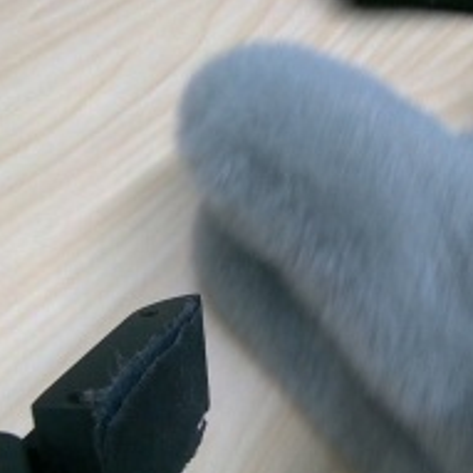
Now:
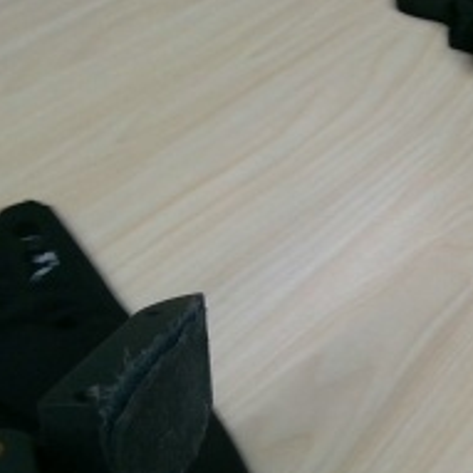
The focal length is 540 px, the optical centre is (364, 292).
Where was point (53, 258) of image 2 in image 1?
out of view
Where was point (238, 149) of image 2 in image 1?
[10, 140]
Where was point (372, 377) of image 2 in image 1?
[215, 451]
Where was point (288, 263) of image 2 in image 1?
[82, 295]
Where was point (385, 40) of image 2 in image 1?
out of view
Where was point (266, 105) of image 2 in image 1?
[54, 77]
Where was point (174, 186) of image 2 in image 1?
out of view
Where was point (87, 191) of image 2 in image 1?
out of view
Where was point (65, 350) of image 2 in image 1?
out of view
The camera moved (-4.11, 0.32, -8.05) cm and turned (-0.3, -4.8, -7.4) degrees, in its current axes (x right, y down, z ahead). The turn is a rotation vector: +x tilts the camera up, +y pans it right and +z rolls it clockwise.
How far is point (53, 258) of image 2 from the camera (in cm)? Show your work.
In image 1: out of view, so can't triangulate
Depth by eye ≈ 23.8 cm
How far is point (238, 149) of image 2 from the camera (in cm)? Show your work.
In image 1: (10, 140)
Lens distortion: small
Corrected for the turn = (10, 140) rotated by (0.3, 4.8, 7.4) degrees = (92, 105)
Parallax in x = 92 - 238 = -146 px
Pixels from centre = 92 - 364 = -272 px
Depth = (focal length * move right - pixels from centre * move ahead) / parallax = (540 * (-4.11) - (-272) * (-8.05)) / (-146) = (-2219.4 - 2189.6) / (-146) = -4409 / (-146) = 30.2 cm
